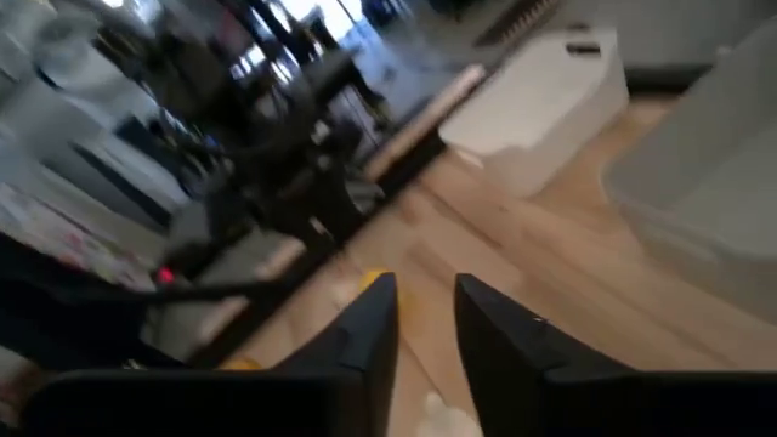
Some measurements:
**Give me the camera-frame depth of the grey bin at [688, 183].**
32.7 cm

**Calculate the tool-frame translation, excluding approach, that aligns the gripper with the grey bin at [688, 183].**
Right by 23.7 cm, down by 3.0 cm

